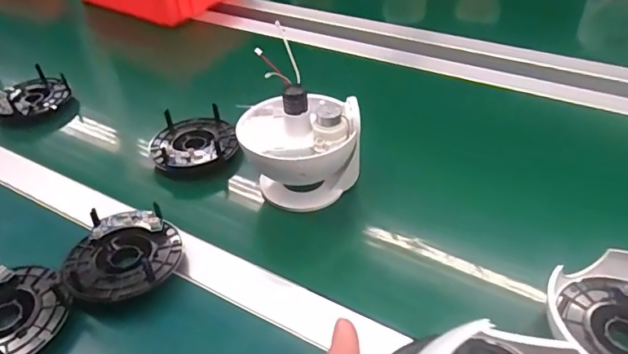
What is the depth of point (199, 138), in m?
0.545
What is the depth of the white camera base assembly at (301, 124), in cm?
49.7
